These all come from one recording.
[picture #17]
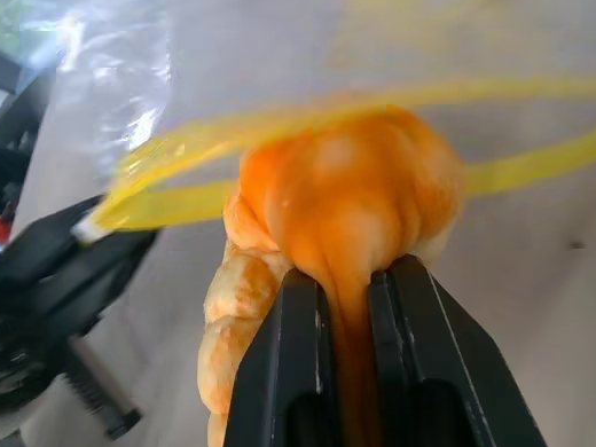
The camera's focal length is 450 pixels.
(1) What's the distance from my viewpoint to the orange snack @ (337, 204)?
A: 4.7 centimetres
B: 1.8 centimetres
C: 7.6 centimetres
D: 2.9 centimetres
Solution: C
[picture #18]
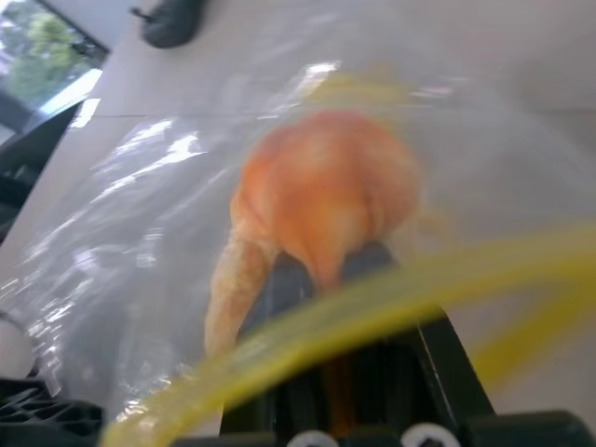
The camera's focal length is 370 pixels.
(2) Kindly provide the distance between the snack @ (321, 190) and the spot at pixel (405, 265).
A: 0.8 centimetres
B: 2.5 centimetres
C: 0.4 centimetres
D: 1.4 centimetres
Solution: B
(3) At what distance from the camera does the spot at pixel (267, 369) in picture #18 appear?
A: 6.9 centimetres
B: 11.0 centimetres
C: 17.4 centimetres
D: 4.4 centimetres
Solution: A
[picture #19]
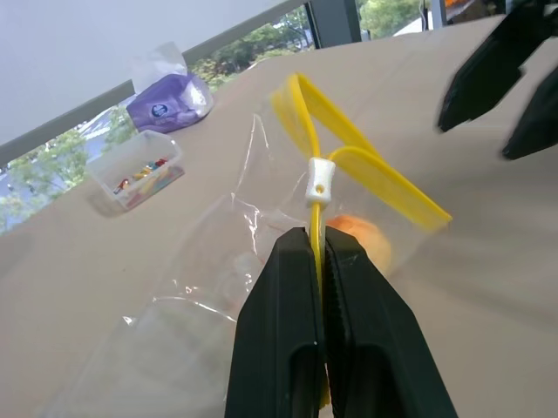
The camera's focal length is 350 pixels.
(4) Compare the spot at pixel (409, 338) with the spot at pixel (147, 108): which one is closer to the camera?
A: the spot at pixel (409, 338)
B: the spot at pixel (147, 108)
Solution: A
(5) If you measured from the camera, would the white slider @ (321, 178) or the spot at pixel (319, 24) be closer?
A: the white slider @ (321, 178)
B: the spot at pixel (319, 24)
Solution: A
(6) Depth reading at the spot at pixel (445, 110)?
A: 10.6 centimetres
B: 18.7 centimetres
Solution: B
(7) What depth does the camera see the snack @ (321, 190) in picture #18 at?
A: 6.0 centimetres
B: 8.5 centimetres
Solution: B
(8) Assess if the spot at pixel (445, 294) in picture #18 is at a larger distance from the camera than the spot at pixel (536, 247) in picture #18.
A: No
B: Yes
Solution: A
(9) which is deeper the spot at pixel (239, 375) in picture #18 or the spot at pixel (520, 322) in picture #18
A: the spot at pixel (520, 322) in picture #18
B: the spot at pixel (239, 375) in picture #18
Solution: A
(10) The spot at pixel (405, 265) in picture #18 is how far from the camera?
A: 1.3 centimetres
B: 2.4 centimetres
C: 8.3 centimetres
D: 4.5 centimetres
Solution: C
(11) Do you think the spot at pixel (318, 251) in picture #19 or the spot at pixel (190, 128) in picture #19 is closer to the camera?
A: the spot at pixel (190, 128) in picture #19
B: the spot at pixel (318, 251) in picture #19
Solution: B
